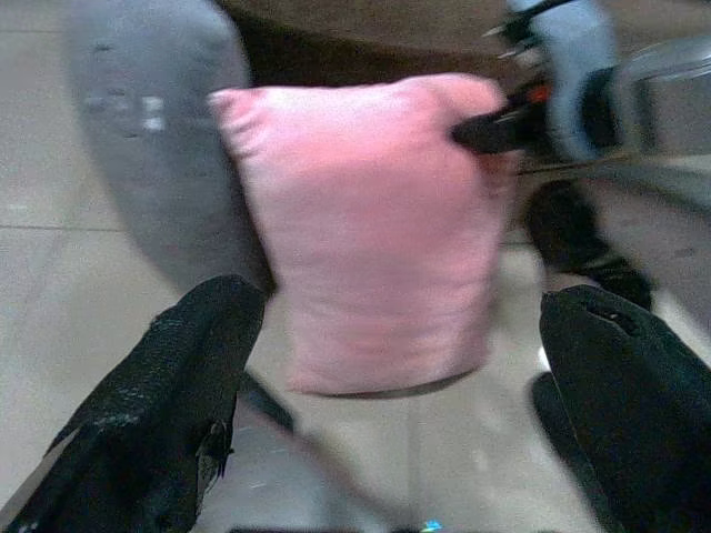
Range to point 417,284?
Maybe 46.6 cm.
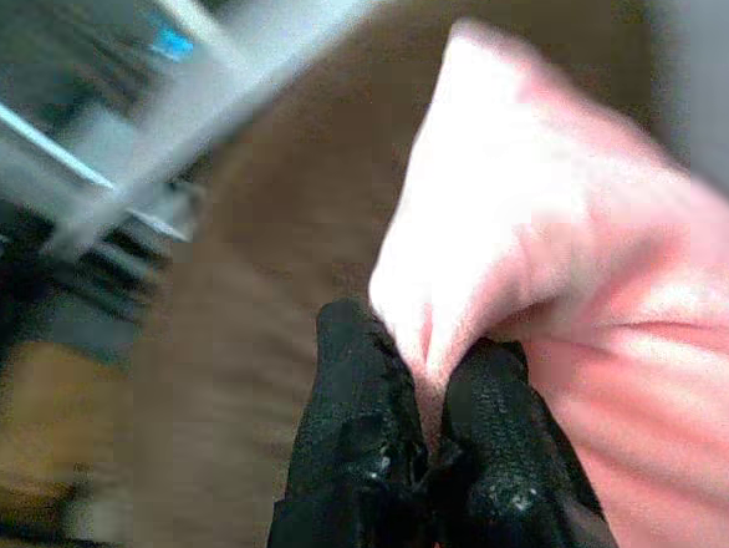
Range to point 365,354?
Maybe 7.0 cm.
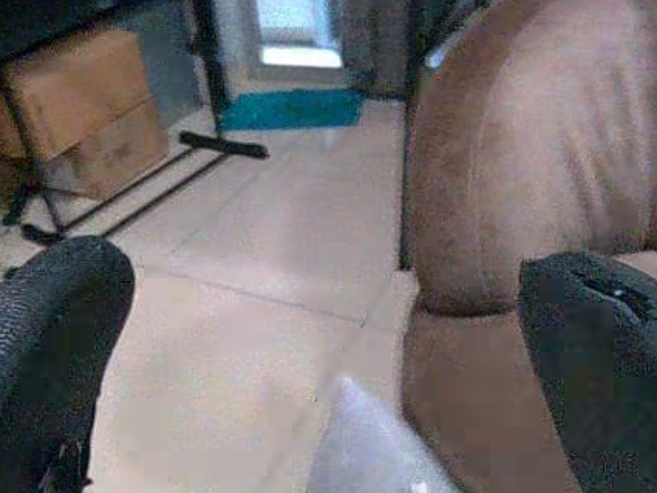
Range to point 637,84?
Maybe 77.2 cm.
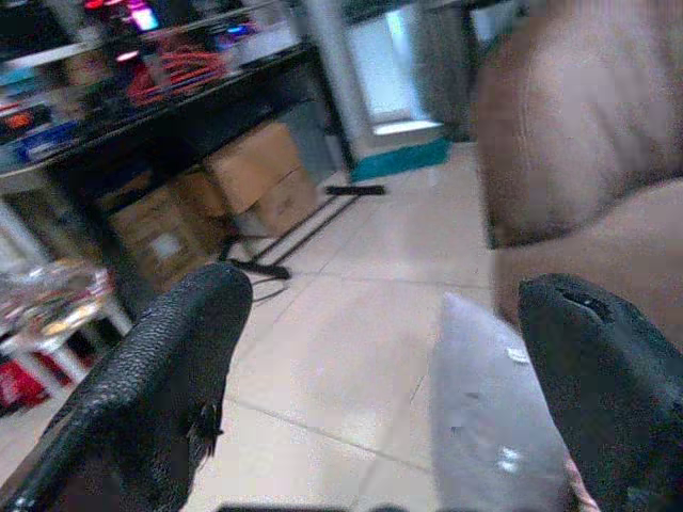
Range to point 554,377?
Maybe 8.7 cm.
